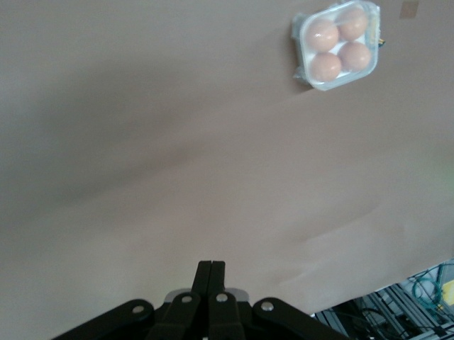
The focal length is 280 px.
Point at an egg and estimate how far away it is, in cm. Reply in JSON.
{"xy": [322, 33], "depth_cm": 36.4}
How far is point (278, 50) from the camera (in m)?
0.408
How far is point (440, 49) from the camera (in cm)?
47.0
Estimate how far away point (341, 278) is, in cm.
74.1
